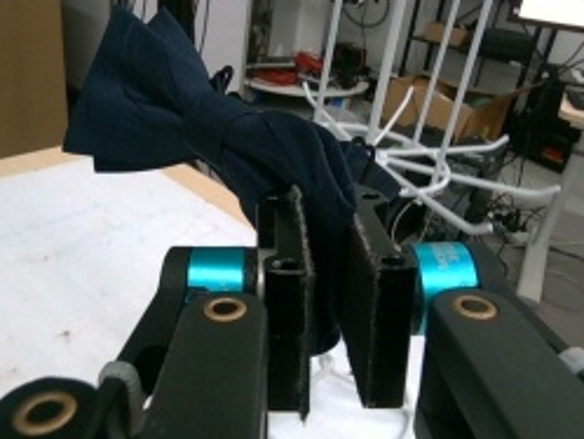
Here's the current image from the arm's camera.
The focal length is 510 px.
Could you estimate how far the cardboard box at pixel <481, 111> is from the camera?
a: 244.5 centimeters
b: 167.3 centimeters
a
